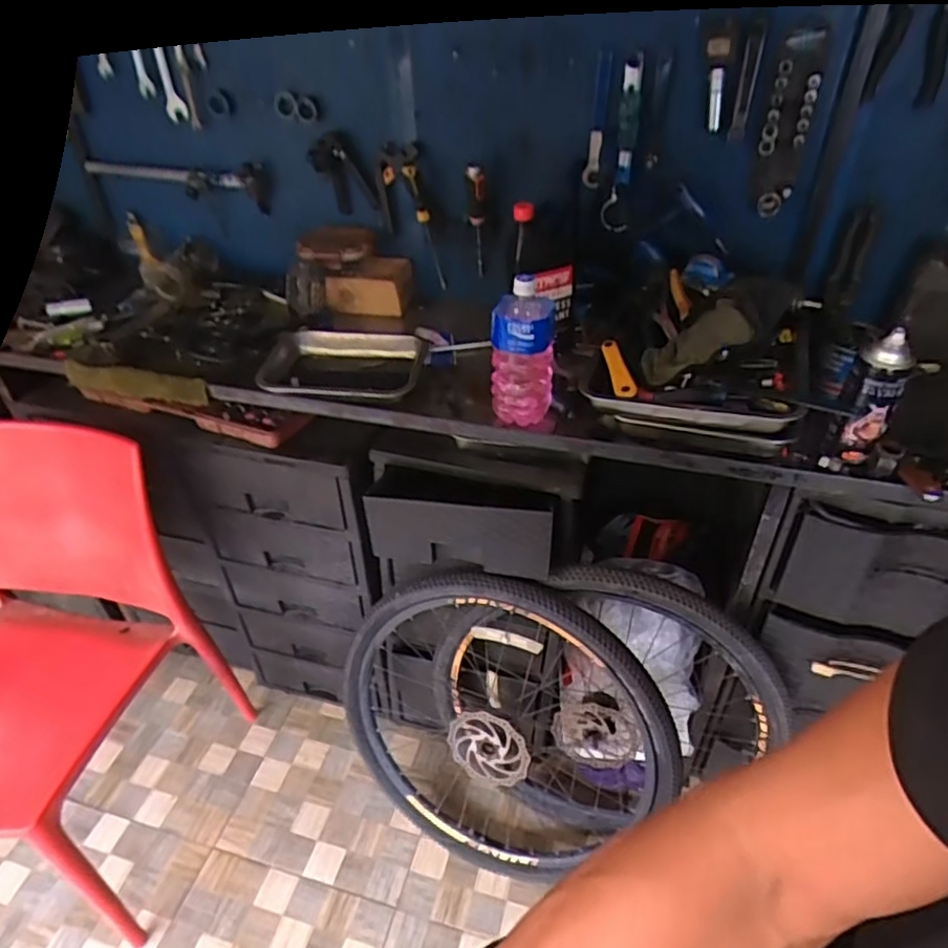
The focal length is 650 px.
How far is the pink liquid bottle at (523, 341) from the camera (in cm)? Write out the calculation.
Opposite edges: (522, 274), (522, 427)
Real span across the line of sight ~ 21.9 cm
Span in the image = 427 - 274 = 153 px
Depth = focal length * real span / span in the image = 650 * 21.9 / 153 = 93.0 cm
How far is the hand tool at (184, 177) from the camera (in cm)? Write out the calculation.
Opposite edges: (84, 163), (270, 203)
Real span across the line of sight ~ 38.1 cm
Span in the image = sqrt((270 - 84)**2 + (203 - 163)**2) = 190 px
Depth = focal length * real span / span in the image = 650 * 38.1 / 190 = 130.3 cm
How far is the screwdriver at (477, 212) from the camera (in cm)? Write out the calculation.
Opposite edges: (474, 163), (481, 277)
Real span across the line of sight ~ 20.6 cm
Span in the image = sqrt((481 - 474)**2 + (277 - 163)**2) = 114 px
Depth = focal length * real span / span in the image = 650 * 20.6 / 114 = 117.5 cm
